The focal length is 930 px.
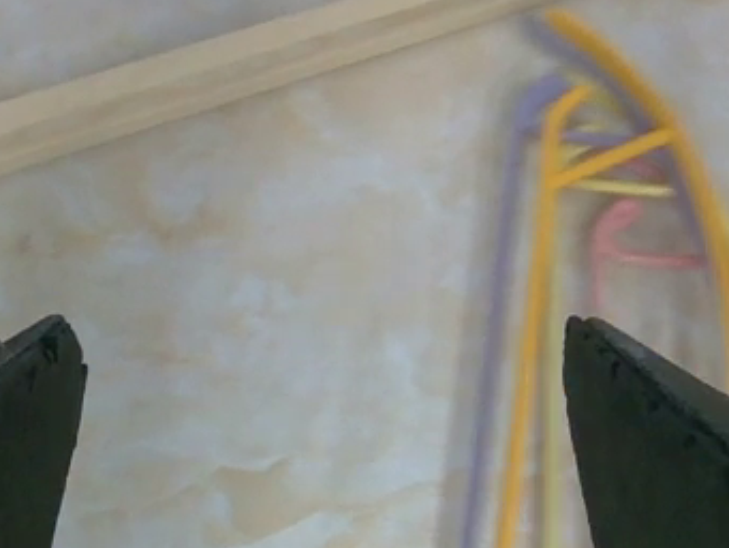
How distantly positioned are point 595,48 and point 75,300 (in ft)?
0.780

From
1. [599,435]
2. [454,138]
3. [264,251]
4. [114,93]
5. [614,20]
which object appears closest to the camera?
[599,435]

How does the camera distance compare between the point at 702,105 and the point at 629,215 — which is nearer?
the point at 629,215

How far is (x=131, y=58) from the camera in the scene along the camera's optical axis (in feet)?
1.244

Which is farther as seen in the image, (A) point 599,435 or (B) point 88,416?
(B) point 88,416

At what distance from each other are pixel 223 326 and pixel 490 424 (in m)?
0.116

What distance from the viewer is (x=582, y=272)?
0.408 m

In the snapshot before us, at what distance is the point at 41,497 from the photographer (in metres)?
0.128

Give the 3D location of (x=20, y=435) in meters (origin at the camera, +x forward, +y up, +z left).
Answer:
(0.118, -0.021, 0.044)

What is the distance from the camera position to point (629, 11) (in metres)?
0.440

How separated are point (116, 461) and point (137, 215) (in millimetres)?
96

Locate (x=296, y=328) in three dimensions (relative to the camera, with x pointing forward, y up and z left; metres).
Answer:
(0.374, -0.021, 0.028)

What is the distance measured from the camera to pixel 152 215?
0.369 metres

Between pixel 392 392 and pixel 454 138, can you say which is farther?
pixel 454 138

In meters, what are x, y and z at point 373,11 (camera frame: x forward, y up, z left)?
(0.357, 0.103, -0.003)

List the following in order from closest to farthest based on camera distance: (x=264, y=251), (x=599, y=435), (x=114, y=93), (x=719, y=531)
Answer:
1. (x=719, y=531)
2. (x=599, y=435)
3. (x=114, y=93)
4. (x=264, y=251)

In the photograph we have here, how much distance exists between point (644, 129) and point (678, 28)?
0.231 feet

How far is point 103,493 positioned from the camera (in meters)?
0.345

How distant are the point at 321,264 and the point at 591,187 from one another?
12.4 centimetres

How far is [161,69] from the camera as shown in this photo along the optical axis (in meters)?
0.334

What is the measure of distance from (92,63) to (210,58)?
6.7cm

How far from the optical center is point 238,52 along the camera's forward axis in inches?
13.44

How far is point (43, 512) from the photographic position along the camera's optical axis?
0.127 meters
